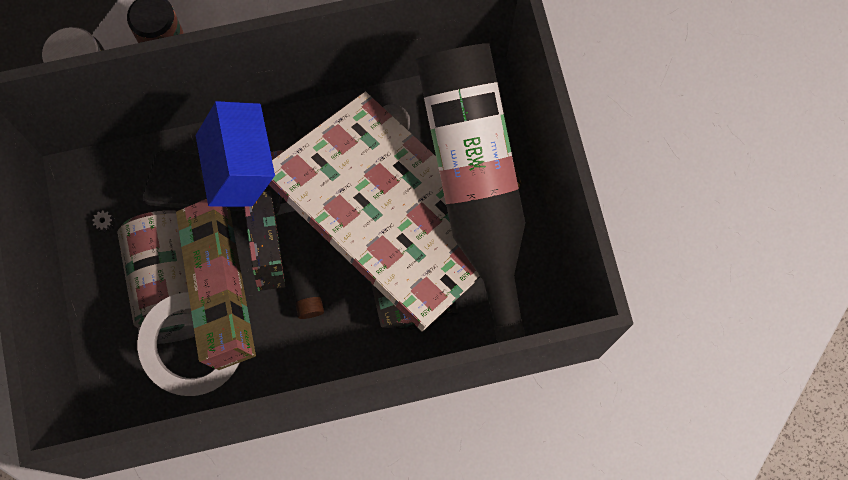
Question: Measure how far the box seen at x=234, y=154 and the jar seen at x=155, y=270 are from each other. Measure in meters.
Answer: Approximately 0.20 meters.

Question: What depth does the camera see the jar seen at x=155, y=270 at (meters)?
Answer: Approximately 1.28 meters.

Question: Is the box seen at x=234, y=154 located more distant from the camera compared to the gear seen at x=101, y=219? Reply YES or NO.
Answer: NO.

